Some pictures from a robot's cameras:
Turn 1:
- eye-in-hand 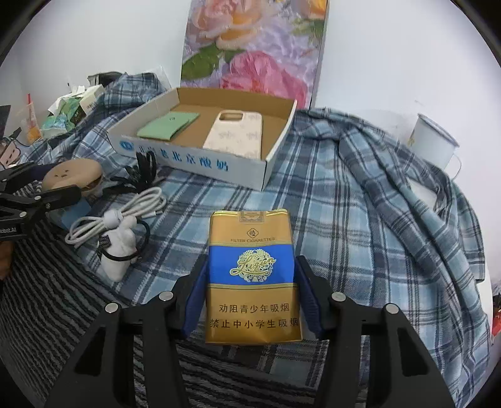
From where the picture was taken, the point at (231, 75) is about thirty-one centimetres away.
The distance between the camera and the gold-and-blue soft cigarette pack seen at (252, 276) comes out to ten centimetres.
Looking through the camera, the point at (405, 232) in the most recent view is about fourteen centimetres away.
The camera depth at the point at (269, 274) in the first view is ten centimetres.
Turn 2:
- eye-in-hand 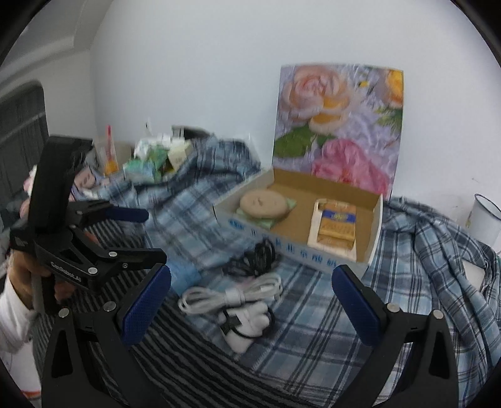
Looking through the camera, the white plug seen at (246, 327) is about fifteen centimetres away.
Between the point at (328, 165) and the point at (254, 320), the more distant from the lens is the point at (328, 165).
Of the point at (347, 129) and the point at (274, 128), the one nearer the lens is the point at (347, 129).
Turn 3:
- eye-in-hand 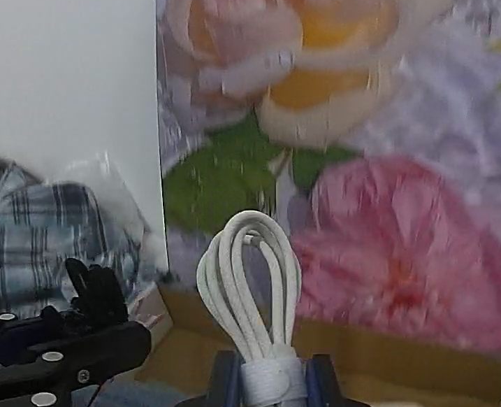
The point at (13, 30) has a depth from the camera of forty centimetres.
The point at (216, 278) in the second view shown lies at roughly twenty-two centimetres from the camera.
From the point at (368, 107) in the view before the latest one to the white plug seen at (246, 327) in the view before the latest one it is forty-one centimetres.
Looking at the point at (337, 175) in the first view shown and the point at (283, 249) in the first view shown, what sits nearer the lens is the point at (283, 249) in the first view shown.
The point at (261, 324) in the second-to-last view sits fifteen centimetres from the camera.
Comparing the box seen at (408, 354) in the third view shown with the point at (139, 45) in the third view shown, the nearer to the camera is the box seen at (408, 354) in the third view shown.
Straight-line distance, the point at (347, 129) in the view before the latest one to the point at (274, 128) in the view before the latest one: twenty centimetres.
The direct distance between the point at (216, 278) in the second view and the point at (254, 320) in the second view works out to nine centimetres.
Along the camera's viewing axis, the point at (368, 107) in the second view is twenty-nine centimetres out.
